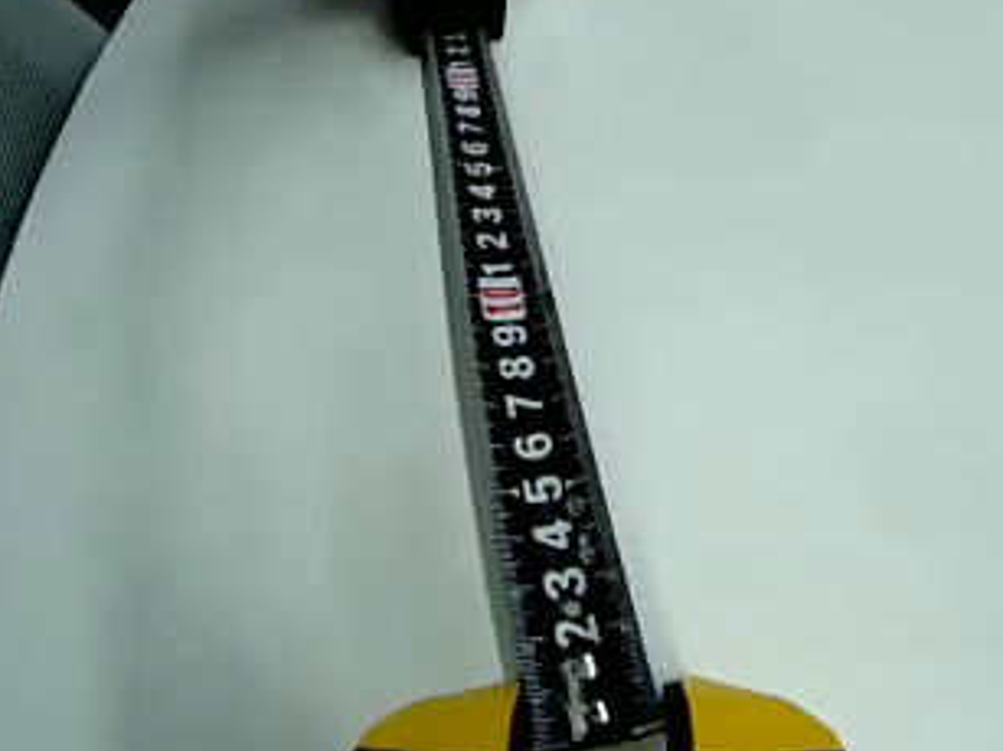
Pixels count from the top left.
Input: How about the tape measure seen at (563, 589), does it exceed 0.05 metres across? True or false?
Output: False.
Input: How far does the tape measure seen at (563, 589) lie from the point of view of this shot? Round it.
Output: Its depth is about 13 centimetres.
